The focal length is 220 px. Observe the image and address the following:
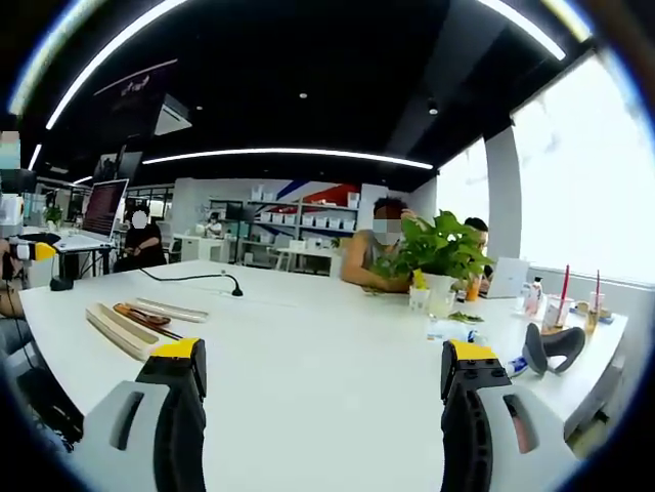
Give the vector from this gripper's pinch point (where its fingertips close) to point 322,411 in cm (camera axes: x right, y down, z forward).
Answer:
(-1.3, 14.6, 7.7)

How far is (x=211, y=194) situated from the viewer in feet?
16.669

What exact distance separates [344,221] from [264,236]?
1.963 m

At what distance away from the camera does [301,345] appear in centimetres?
37.9

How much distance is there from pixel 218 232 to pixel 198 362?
4.546 m

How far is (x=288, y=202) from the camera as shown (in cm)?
512.7

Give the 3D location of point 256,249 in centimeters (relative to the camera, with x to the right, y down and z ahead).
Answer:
(-164.3, 11.0, 502.1)

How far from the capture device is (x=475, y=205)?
2.567 metres

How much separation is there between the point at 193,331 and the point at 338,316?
375 millimetres

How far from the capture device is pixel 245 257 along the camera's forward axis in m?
4.851

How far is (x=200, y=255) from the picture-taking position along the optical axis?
122.60 inches

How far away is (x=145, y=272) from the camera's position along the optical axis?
64.3cm

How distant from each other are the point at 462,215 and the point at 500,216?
1023mm

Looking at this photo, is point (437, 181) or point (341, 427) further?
point (437, 181)

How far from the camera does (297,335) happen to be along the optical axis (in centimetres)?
42.4

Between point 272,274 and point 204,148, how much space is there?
13.267 ft

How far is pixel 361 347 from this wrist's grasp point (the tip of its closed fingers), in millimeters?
311

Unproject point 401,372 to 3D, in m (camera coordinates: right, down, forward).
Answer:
(0.128, 0.213, 0.299)

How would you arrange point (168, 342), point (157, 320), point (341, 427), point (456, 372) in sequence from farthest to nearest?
point (157, 320)
point (168, 342)
point (341, 427)
point (456, 372)

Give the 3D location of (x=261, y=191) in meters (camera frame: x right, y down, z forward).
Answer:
(-1.576, -1.342, 5.115)

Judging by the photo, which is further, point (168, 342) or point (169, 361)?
point (168, 342)

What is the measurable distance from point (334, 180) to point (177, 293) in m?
5.117

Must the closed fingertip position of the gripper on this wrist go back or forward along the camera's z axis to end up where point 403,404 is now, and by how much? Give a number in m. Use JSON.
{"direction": "forward", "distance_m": 0.088}

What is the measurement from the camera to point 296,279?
105.2cm

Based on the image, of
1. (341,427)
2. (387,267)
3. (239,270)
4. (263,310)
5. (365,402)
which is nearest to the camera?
(341,427)

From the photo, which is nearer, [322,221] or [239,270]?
[239,270]

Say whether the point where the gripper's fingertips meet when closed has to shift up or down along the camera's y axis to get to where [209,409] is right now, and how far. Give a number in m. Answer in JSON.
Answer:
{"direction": "down", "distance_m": 0.133}
